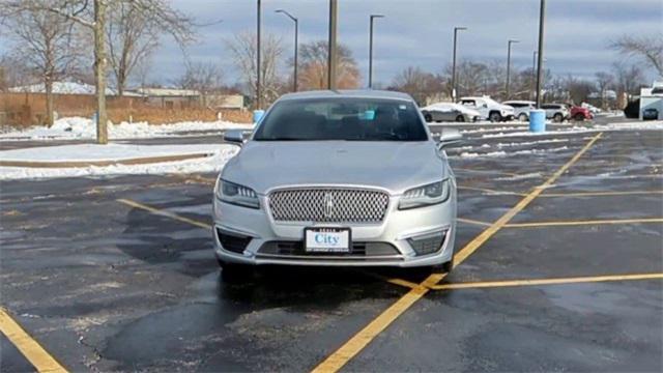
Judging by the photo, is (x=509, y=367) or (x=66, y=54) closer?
(x=509, y=367)

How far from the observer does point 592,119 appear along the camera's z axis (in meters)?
57.4

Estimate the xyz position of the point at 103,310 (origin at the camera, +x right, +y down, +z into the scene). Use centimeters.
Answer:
(-161, 87, 508)

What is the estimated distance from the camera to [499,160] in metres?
17.9

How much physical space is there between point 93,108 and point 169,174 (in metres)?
46.0

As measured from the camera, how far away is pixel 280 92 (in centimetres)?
7738

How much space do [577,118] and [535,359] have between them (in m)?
53.6

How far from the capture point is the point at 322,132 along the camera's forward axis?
666 centimetres

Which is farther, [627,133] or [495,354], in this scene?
[627,133]

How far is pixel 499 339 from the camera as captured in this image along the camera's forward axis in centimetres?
446

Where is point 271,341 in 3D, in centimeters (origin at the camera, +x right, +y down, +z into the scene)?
(-36, 95, 441)

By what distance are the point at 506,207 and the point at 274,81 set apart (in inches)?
2615

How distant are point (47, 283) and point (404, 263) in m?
2.89

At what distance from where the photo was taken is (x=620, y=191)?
38.2 feet

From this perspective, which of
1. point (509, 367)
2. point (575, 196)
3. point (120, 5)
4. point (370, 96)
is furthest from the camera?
point (120, 5)

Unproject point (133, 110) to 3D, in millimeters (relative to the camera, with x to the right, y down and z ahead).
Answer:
(-13520, -5189, 49062)

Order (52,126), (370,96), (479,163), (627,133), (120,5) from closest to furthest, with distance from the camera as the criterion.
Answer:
(370,96)
(479,163)
(120,5)
(627,133)
(52,126)

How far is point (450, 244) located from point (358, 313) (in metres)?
0.99

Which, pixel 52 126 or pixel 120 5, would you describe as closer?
pixel 120 5

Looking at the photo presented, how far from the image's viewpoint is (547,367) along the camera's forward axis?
4.00m

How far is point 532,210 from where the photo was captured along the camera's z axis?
31.5ft

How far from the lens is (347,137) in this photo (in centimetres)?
658

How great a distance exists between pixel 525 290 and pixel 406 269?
1016 mm
